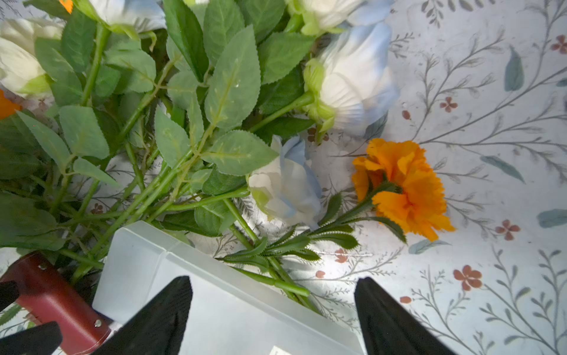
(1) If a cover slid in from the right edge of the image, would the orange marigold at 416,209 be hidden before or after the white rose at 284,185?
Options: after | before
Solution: before
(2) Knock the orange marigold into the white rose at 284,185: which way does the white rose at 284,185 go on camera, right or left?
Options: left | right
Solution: left
